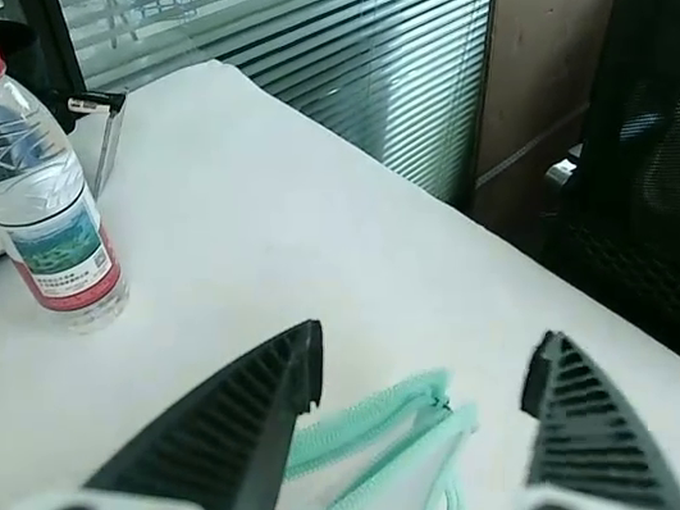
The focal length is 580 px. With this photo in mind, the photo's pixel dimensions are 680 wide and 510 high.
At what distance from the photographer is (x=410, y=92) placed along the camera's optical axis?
3.381 ft

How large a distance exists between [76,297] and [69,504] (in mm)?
371

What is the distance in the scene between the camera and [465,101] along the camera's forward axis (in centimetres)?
115.6

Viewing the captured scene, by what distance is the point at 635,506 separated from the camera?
0.306 feet

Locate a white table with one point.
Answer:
(250,194)

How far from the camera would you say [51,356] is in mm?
433

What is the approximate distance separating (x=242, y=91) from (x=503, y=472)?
0.48 m

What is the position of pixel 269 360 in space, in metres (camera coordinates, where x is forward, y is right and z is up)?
(0.119, -0.014, -0.022)

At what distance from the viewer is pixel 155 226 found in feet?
1.72

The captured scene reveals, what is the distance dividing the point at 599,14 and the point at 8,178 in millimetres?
1225

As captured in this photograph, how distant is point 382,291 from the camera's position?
0.48m

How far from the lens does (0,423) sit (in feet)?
1.30

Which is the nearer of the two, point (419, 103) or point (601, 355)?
point (601, 355)

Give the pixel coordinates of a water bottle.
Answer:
(40, 183)

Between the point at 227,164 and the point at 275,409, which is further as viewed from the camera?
the point at 227,164

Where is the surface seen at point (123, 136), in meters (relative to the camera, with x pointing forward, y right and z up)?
(0.605, -0.225, 0.123)

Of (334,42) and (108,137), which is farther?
(334,42)

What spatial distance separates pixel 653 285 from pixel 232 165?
1.525 ft

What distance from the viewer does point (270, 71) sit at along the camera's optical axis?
2.664 feet
